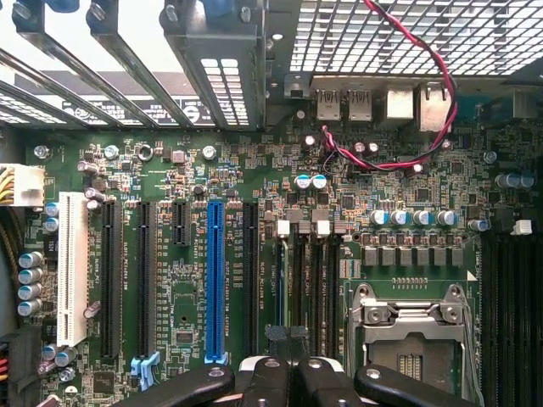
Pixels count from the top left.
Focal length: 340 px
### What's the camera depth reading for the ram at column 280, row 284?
19.7 centimetres

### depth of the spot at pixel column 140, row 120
18.7 centimetres

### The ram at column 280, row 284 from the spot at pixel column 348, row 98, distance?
11.4 centimetres

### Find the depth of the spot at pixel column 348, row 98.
18.8 centimetres

